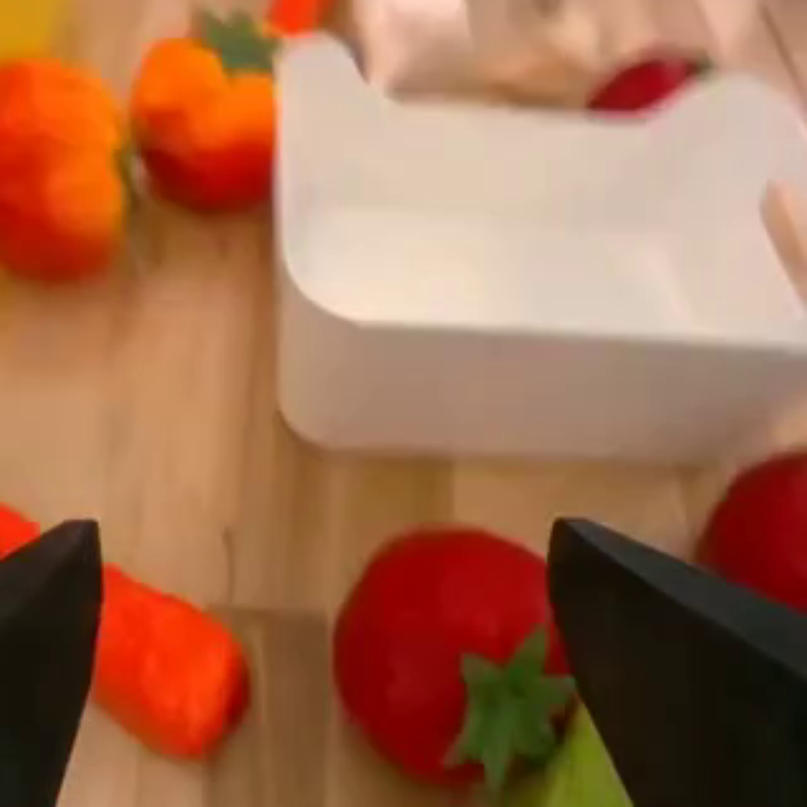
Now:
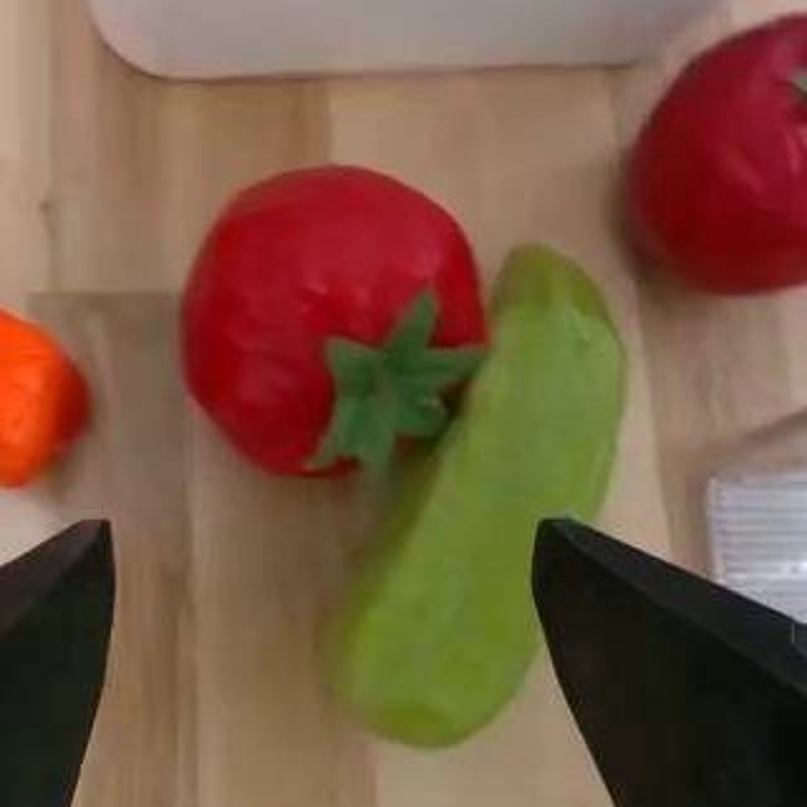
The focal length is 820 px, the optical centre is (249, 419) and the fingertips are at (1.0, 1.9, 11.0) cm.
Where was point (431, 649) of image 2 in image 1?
out of view
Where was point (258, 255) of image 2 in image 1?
[406, 587]
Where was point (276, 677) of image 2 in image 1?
out of view
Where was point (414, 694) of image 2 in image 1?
out of view
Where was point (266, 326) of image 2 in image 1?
[411, 643]
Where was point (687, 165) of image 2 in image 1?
[748, 551]
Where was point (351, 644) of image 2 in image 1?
out of view
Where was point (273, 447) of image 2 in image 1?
[414, 745]
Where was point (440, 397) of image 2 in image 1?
[550, 722]
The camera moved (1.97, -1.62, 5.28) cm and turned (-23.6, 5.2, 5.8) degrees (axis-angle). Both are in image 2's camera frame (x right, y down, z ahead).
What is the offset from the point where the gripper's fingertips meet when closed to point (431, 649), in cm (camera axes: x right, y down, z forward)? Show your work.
In image 1: out of view, so can't triangulate
Estimated depth ≈ 16.9 cm
Right of the camera = (x − centre x) × depth / focal length = (431 − 249) × 16.9 / 820 = 3.8 cm
Down from the camera = (y − centre y) × depth / focal length = (649 − 419) × 16.9 / 820 = 4.7 cm
Offset = (right, down, depth) − fingertips = (3.8, 4.7, 16.9) − (1.0, 1.9, 11.0) = (2.8, 2.8, 5.9) cm
Between the fingers? no
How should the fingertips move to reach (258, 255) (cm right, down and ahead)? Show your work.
In image 1: (406, 587)
Lens distortion: small
With the camera's turn undone = (406, 587) rotated by (23.6, -5.2, -5.8) degrees = (328, 232)
Shift in x = 328 − 258 = 70 px
Pixels from centre = 328 − 249 = 79 px
Depth = (focal length × move right − pixels from centre × move ahead) / shift = (820 × 1.97 − 79 × 5.28) / 70 = (1615.4 − 417.12) / 70 = 1198.28 / 70 = 17.1 cm
Right of the camera = (x − centre x) × depth / focal length = (258 − 249) × 17.1 / 820 = 0.2 cm
Down from the camera = (y − centre y) × depth / focal length = (255 − 419) × 17.1 / 820 = -3.4 cm
Offset = (right, down, depth) − fingertips = (0.2, -3.4, 17.1) − (1.0, 1.9, 11.0) = (-0.8, -5.3, 6.1) cm
Between the fingers? no
